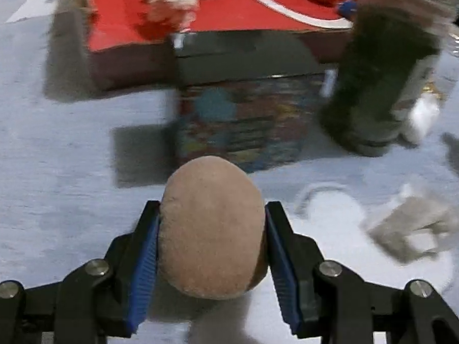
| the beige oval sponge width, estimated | 0.036 meters |
